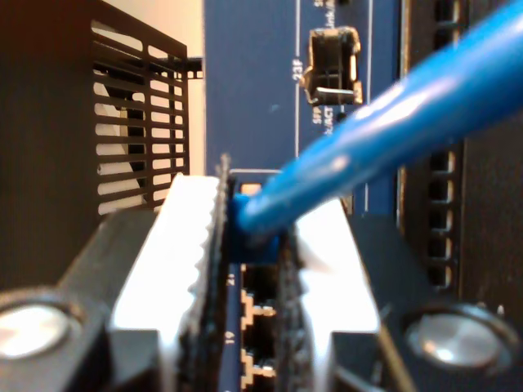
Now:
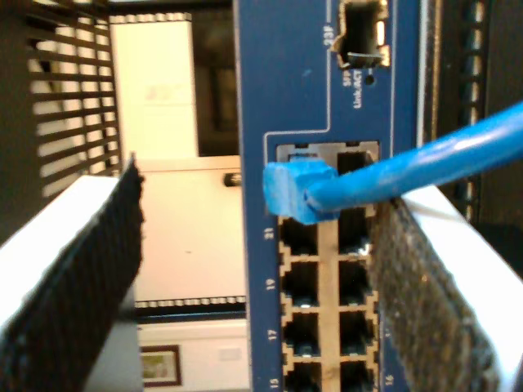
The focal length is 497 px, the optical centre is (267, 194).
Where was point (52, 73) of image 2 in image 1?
[120, 118]
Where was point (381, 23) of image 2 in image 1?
[353, 57]
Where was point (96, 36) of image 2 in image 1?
[172, 87]
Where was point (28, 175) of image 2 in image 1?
[84, 211]
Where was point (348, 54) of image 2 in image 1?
[317, 89]
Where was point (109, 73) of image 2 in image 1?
[182, 122]
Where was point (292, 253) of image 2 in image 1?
[254, 304]
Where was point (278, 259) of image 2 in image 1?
[240, 310]
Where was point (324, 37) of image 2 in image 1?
[293, 72]
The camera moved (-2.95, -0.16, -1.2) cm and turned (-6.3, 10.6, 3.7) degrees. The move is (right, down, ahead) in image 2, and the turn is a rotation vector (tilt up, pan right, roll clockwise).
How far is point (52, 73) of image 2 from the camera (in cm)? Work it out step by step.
Match in image 1: (120, 118)
Lens distortion: small
Corrected for the turn = (120, 118) rotated by (6.3, -10.6, -3.7) degrees = (1, 66)
Shift in x = 1 − 52 = -51 px
Pixels from centre = 1 − 267 = -266 px
Depth = (focal length × move right − pixels from centre × move ahead) ÷ shift = (497 × (-2.95) − (-266) × (-1.2)) ÷ (-51) = (-1466.15 − 319.2) ÷ (-51) = -1785.35 ÷ (-51) = 35.0 cm
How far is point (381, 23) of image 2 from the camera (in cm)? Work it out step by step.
Match in image 1: (353, 57)
Lens distortion: small
Corrected for the turn = (353, 57) rotated by (6.3, -10.6, -3.7) degrees = (251, -4)
Shift in x = 251 − 381 = -130 px
Pixels from centre = 251 − 267 = -16 px
Depth = (focal length × move right − pixels from centre × move ahead) ÷ shift = (497 × (-2.95) − (-16) × (-1.2)) ÷ (-130) = (-1466.15 − 19.2) ÷ (-130) = -1485.35 ÷ (-130) = 11.4 cm
